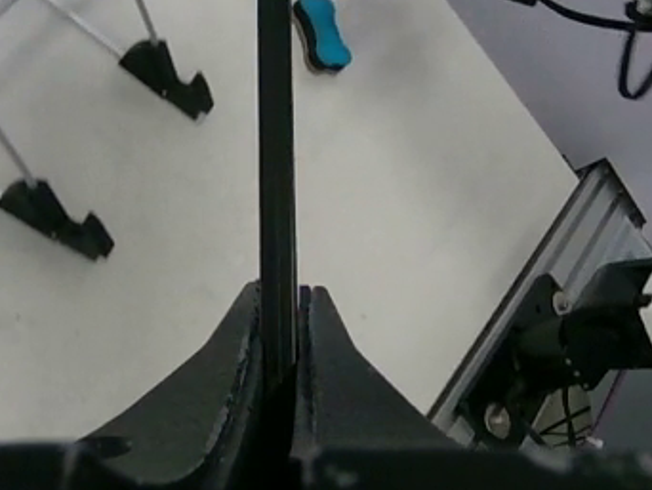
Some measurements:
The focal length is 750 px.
- Figure out whether point (511, 387) or point (147, 37) is nearer the camera.
= point (147, 37)
- Could you tell me how far apart point (147, 37) and point (210, 401) really are (inches)? Number only.
= 20.9
- is point (448, 48) closer than 57 inches to the camera
= yes
